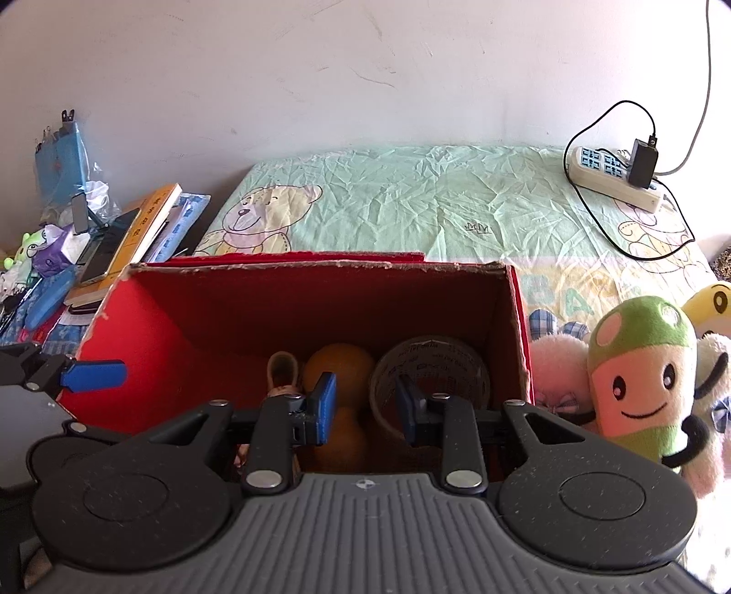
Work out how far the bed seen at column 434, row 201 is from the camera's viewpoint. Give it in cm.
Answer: Maybe 43.9 cm.
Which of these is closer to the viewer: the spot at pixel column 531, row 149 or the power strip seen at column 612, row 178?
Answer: Looks like the power strip seen at column 612, row 178.
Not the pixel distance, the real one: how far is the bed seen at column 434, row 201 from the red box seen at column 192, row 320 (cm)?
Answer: I get 33.0 cm.
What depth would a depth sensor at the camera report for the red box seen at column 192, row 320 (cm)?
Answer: Maybe 27.5 cm.
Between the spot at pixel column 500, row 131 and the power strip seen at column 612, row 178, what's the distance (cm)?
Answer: Around 21.3 cm.
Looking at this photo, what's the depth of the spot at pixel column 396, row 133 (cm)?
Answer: Maybe 53.9 cm.
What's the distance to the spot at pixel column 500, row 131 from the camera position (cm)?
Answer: Roughly 51.0 cm from the viewpoint.
